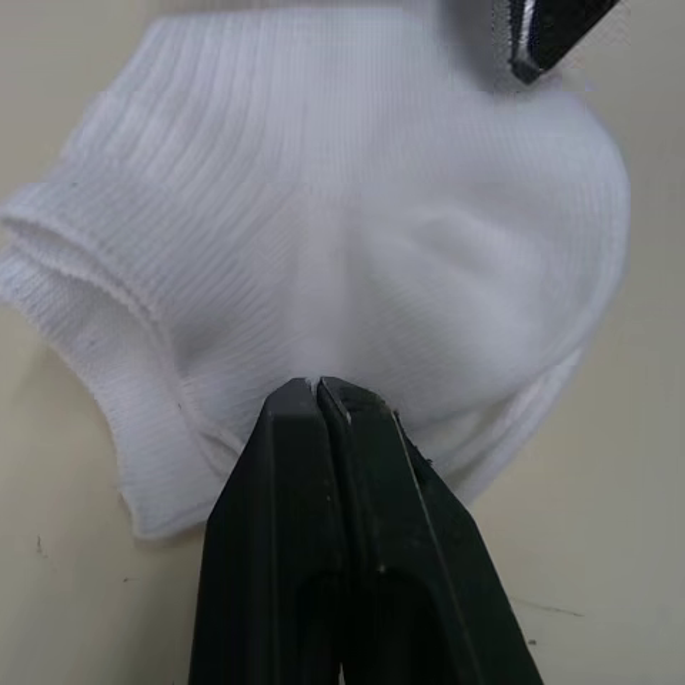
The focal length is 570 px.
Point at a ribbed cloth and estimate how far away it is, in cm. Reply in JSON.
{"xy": [298, 193], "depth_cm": 10.1}
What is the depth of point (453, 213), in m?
0.098
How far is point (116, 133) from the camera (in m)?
0.093
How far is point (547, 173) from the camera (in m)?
0.095
